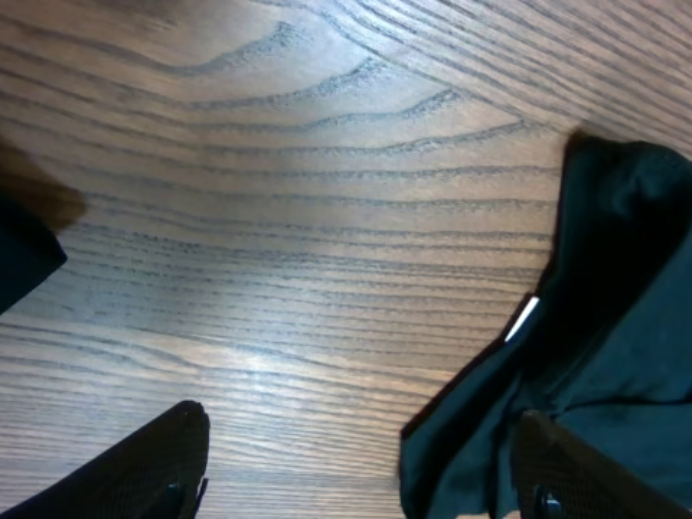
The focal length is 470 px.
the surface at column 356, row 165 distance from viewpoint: 17 cm
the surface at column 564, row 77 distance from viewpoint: 17 cm
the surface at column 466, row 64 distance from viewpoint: 16 cm
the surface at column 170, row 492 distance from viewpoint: 8 cm
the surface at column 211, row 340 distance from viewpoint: 19 cm
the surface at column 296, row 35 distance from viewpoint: 15 cm
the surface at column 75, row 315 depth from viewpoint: 18 cm
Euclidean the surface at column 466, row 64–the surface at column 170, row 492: 16 cm
